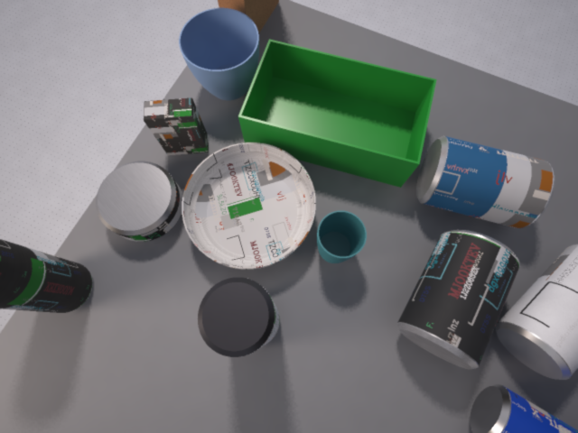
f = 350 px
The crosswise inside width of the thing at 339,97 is 10.2 cm.
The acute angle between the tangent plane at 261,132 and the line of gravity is 0°.
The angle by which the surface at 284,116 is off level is 0°.
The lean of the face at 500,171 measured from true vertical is 83°.
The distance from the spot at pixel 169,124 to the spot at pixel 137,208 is 9.3 cm.
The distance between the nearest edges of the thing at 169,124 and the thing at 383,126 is 4.4 cm.
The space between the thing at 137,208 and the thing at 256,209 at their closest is 1.0 cm.
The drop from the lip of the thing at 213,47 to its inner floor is 7.0 cm.
